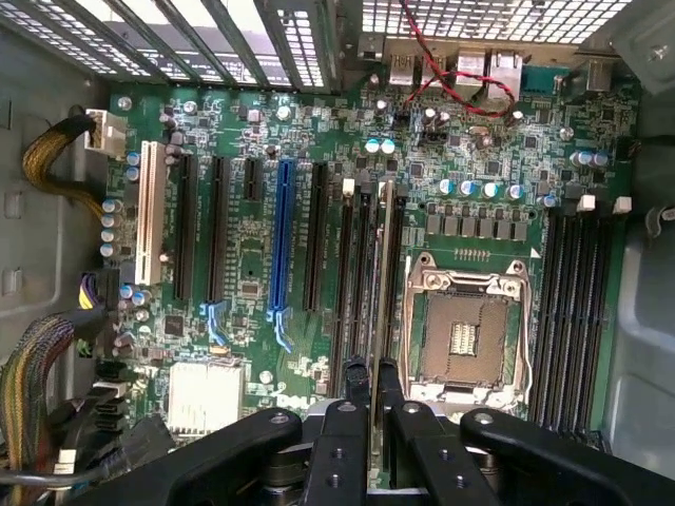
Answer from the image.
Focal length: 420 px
**How far back from the lens is the motherboard at pixel (252, 265)?
A: 10.2 inches
B: 18.9 inches
C: 34.8 inches**
A

**Estimate the camera's range to point (364, 138).
A: 9.9 inches
B: 6.2 inches**
A

**Need to know the nearer one: point (501, 140) or point (634, 490).
A: point (501, 140)
B: point (634, 490)**
B

**How far are point (364, 138) and the motherboard at pixel (252, 265) from each other?
A: 2.5 inches
B: 11.1 inches
C: 6.7 inches
D: 4.1 inches**
D

**How far back from the lens is point (438, 206)?
A: 9.9 inches
B: 18.0 inches**
A

